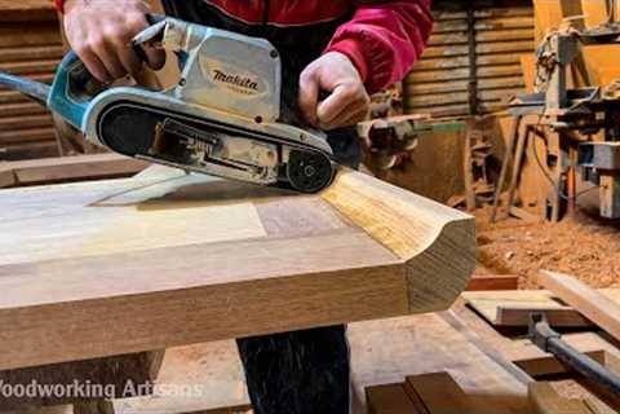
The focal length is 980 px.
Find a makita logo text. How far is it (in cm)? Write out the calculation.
Position in the image: (235, 80)
Opposite edges: (215, 74), (257, 87)
Apparent span = sqrt((257 - 215)**2 + (87 - 74)**2) = 44 px
True span ~ 5.6 cm
Distance from the camera = focal length * true span / apparent span = 980 * 5.6 / 44 = 124.7 cm
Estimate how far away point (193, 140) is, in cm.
124.5
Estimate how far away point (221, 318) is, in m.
0.904
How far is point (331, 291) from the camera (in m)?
0.916
